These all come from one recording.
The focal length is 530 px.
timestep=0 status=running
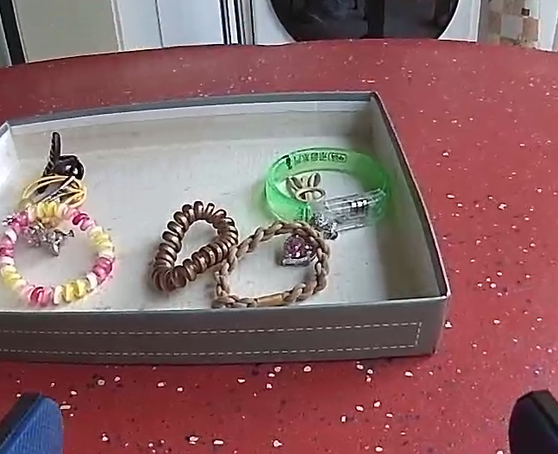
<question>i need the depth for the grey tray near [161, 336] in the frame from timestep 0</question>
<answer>216 mm</answer>
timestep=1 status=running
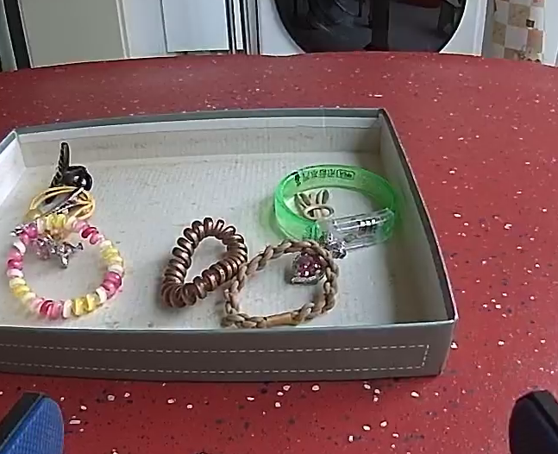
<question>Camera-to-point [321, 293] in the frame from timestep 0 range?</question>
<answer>257 mm</answer>
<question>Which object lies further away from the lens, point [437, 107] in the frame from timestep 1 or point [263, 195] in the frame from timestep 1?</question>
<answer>point [437, 107] in the frame from timestep 1</answer>
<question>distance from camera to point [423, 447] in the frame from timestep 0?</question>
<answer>190 mm</answer>
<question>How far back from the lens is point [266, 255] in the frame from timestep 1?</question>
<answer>273 mm</answer>
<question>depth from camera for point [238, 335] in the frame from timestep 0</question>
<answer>216 mm</answer>
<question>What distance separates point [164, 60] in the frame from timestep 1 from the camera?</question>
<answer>588 mm</answer>
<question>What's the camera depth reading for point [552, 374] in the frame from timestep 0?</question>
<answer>211 mm</answer>
